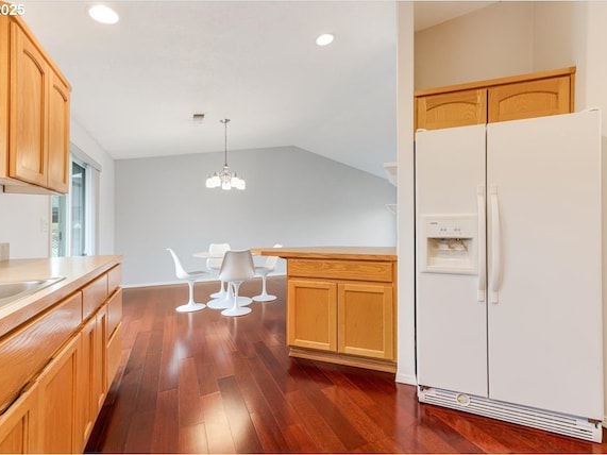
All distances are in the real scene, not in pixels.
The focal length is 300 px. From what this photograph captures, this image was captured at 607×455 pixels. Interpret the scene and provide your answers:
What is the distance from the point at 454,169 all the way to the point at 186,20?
6.46ft

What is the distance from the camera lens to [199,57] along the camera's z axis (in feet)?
8.04

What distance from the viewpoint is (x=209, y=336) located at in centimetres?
304

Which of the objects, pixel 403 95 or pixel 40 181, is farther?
pixel 403 95

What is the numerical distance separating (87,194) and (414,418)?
4759 mm

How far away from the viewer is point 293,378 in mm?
2187

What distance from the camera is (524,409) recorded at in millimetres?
1605

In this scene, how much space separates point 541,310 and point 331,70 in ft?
8.87

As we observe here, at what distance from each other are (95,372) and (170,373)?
2.81 feet

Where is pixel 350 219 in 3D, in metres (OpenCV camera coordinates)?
(1.15, -0.19, 7.18)

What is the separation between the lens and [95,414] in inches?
60.5

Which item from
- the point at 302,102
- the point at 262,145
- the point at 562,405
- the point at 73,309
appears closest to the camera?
the point at 73,309

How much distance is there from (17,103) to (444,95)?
2.37m

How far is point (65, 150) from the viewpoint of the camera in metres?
2.11

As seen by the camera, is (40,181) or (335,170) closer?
(40,181)

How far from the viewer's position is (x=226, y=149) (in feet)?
19.4

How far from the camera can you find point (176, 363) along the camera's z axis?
246cm

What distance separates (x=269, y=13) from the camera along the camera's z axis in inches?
80.3

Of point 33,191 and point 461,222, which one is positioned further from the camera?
point 33,191

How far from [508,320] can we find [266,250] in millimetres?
1772

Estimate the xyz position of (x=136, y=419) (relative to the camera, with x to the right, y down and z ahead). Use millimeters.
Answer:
(-945, 1091, 1748)

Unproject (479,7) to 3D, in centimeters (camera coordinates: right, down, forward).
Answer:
(136, -169, 225)

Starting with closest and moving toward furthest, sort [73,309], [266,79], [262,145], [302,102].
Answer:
[73,309], [266,79], [302,102], [262,145]
